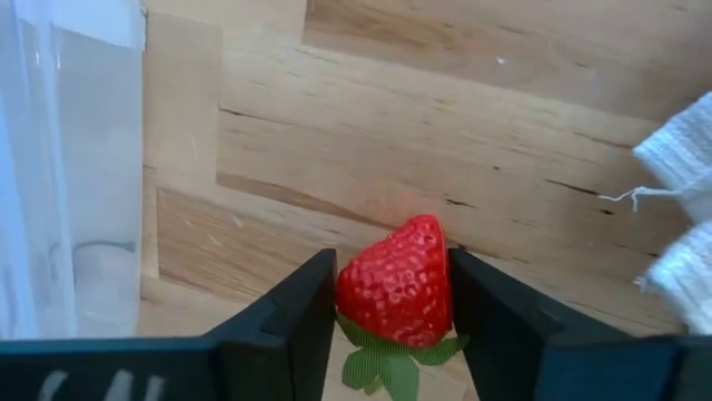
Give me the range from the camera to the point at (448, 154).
9.7 cm

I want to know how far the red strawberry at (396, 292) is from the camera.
8.9 cm

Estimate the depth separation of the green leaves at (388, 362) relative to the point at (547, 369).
4.0 cm

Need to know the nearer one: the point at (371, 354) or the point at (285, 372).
the point at (285, 372)

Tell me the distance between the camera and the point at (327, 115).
9.9 cm

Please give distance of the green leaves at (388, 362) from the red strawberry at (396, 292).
2.2 cm

